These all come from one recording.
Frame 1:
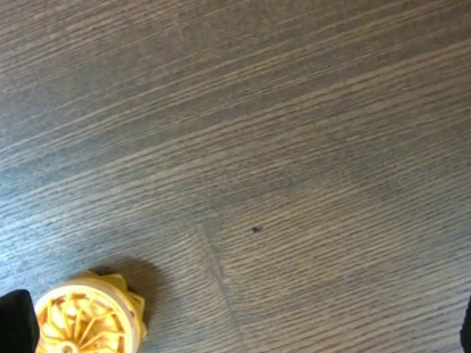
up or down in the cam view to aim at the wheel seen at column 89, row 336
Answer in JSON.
{"value": "down"}
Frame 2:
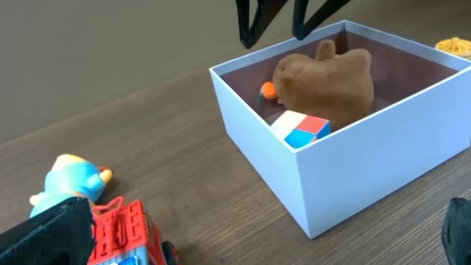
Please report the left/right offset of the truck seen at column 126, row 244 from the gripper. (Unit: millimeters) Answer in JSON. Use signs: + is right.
{"right_mm": -94}
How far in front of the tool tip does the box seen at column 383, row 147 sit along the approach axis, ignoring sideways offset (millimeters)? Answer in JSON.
{"value_mm": 169}
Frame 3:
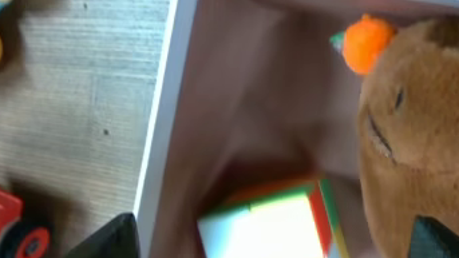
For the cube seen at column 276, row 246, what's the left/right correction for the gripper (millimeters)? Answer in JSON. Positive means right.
{"right_mm": -1}
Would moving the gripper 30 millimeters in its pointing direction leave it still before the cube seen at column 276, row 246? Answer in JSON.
{"value": true}
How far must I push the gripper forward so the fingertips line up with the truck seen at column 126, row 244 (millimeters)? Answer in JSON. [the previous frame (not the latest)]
{"value_mm": 100}
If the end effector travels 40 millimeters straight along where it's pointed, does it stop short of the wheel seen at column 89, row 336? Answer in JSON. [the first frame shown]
{"value": true}
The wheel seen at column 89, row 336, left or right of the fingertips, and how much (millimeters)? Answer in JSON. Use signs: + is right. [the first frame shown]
{"right_mm": -75}
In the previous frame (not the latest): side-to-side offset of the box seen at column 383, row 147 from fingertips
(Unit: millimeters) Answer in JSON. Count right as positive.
{"right_mm": 91}
